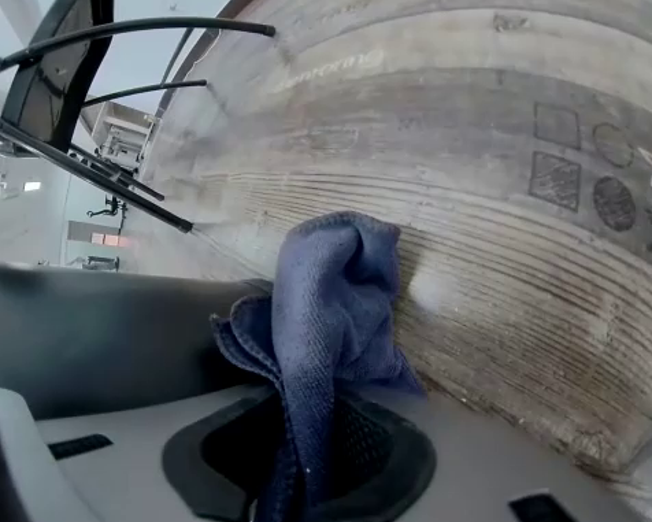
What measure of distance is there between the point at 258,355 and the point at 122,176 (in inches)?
31.61

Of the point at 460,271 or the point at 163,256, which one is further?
the point at 163,256

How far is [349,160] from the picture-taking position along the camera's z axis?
0.159 m

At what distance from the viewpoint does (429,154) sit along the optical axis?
0.123 m

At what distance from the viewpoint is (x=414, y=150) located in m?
0.129

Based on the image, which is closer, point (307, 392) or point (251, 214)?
point (307, 392)

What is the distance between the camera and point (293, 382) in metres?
0.077

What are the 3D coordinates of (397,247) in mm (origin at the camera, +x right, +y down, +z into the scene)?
(45, -9, 128)

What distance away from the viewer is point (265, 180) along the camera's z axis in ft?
0.735

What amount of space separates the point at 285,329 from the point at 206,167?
1.361 ft

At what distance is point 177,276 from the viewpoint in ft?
1.260

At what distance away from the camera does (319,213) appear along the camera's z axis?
16.9cm

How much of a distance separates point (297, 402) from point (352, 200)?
0.438ft

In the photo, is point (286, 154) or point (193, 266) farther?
point (193, 266)

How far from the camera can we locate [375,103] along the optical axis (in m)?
0.151

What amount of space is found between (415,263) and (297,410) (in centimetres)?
10.1

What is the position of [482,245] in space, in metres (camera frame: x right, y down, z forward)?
(0.085, -0.009, 0.100)

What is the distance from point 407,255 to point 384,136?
92 millimetres

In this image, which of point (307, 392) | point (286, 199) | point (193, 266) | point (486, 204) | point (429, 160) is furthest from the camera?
point (193, 266)

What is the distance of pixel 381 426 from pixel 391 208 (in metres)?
0.121

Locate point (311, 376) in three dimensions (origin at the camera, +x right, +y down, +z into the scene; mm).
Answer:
(-5, 48, 78)

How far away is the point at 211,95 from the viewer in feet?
1.532

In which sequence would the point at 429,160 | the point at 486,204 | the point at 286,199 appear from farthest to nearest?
the point at 286,199
the point at 429,160
the point at 486,204
